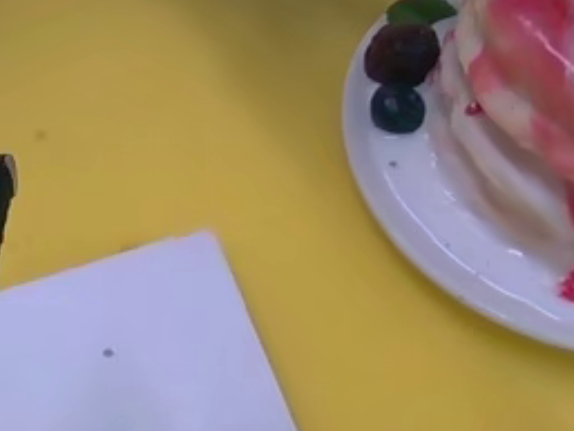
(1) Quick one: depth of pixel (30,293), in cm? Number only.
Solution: 20.3
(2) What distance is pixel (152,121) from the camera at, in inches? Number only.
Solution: 9.3
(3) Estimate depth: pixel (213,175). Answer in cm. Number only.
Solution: 23.0
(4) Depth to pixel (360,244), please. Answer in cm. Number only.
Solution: 22.4
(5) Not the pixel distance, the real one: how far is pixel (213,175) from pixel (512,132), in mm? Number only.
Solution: 79
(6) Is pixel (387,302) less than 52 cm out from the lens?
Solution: Yes
